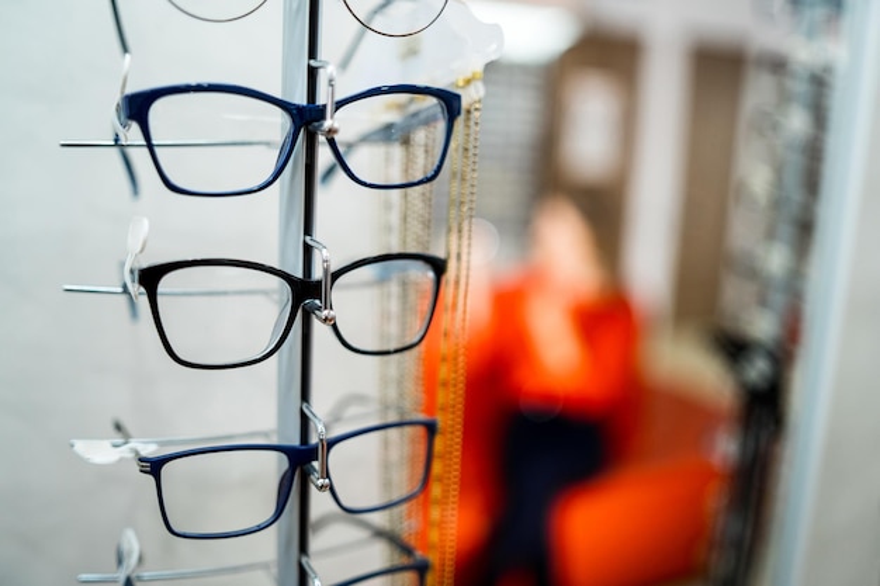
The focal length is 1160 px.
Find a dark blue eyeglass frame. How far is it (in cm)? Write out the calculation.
Location: (297, 125)
Opposite edges: (120, 122), (451, 128)
Size in pixels = √((451 − 120)² + (128 − 122)²) = 331 px
Real size ≈ 12.3 cm
Depth = focal length × real size / size in pixels = 1160 × 12.3 / 331 = 43.1 cm
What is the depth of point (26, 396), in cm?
51.9
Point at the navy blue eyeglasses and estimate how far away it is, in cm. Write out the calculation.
Location: (274, 125)
Opposite edges: (120, 137), (451, 134)
Size in pixels = √((451 − 120)² + (137 − 134)²) = 331 px
Real size ≈ 14.3 cm
Depth = focal length × real size / size in pixels = 1160 × 14.3 / 331 = 50.1 cm
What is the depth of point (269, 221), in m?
0.55
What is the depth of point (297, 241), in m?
0.46
